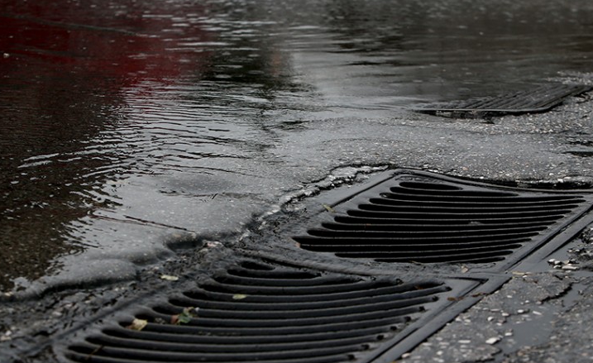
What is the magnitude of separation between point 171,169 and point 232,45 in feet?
14.5

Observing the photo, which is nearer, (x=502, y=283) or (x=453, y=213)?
(x=502, y=283)

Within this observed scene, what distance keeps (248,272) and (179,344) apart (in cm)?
63

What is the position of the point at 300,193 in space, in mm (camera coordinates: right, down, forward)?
(19, 56, 4695)

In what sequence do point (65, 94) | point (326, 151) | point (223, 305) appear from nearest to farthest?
point (223, 305) < point (326, 151) < point (65, 94)

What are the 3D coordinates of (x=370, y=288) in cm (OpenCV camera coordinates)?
(26, 38, 368)

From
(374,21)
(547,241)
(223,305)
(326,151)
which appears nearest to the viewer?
(223,305)

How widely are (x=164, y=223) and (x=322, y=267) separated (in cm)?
70

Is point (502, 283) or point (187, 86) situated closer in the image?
point (502, 283)

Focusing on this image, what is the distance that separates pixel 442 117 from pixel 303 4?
6493mm

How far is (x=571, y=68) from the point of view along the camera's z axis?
27.5ft

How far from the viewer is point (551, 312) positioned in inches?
134

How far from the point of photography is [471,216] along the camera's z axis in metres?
4.54

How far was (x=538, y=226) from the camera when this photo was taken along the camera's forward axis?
14.4 feet

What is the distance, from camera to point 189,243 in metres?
3.97

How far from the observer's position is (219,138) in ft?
18.6

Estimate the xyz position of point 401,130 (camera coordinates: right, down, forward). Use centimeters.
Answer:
(61, -30, 603)

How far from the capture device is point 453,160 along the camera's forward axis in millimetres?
5392

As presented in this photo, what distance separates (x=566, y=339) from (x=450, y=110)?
3.57m

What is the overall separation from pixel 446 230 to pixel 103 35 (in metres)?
5.97

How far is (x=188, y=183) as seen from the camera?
4754 millimetres

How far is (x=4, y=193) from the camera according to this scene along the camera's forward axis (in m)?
4.42

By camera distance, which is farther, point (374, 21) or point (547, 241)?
point (374, 21)
